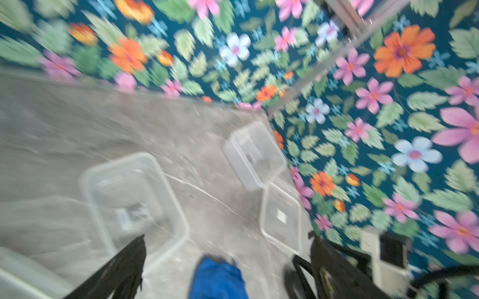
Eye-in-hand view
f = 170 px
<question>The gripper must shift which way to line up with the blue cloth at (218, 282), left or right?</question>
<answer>left</answer>
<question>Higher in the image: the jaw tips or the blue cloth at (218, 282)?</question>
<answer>the jaw tips</answer>
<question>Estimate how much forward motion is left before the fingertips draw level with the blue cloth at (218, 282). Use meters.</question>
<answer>0.130 m</answer>
